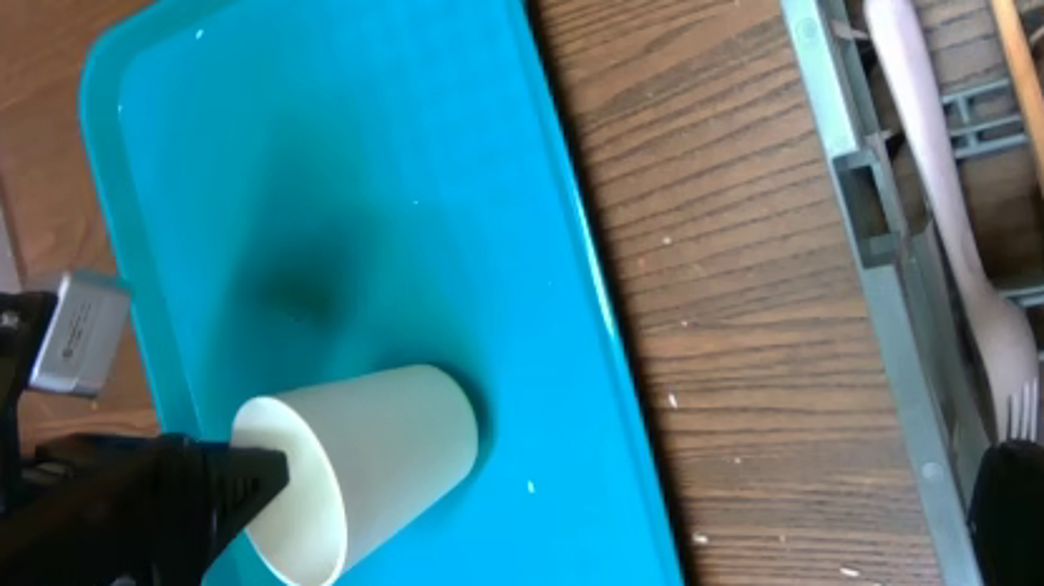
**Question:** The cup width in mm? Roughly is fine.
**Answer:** 83

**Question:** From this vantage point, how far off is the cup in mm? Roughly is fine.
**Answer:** 323

